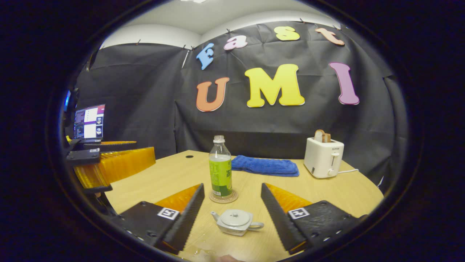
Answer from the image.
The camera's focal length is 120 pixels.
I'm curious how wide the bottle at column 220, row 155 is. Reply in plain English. 0.054 m or so.
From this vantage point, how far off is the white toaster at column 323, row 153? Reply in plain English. The depth is 0.325 m.
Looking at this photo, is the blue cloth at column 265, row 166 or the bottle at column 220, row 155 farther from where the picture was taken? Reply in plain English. Farther: the blue cloth
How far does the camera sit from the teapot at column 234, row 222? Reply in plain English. Close to 0.131 m.
